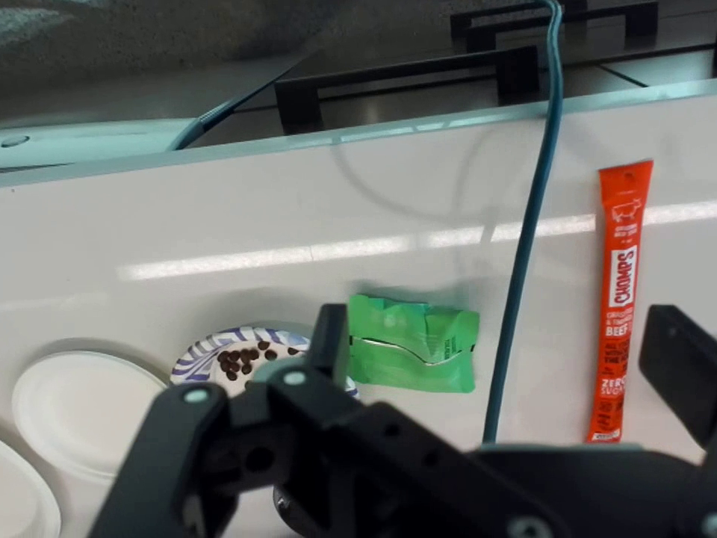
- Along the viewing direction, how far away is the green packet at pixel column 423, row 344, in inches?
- 16 inches from the camera.
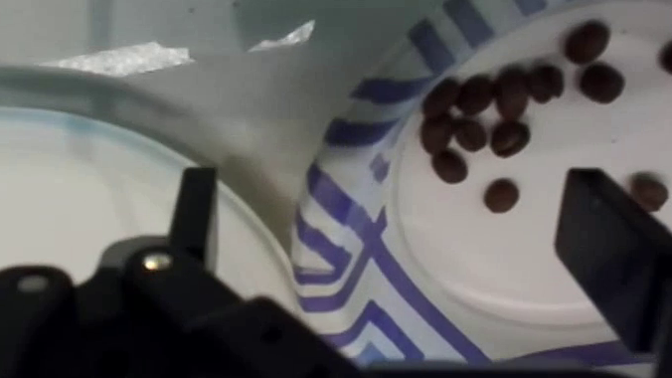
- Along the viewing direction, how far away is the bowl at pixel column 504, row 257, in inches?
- 8 inches from the camera.
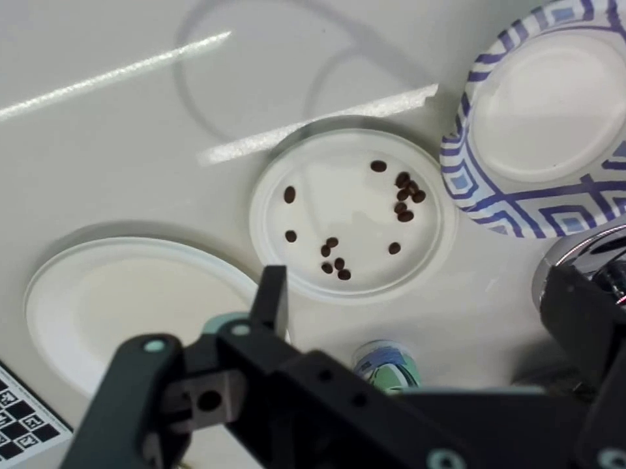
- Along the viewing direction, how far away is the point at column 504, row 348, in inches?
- 17 inches from the camera.
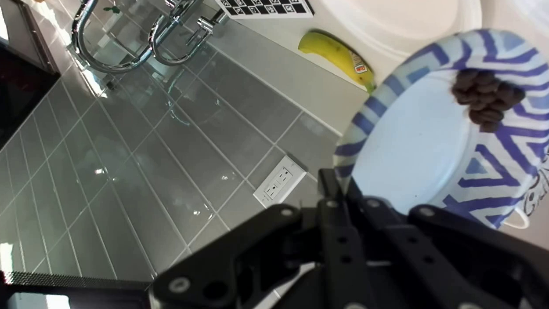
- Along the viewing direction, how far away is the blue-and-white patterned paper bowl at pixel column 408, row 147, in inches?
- 7 inches from the camera.
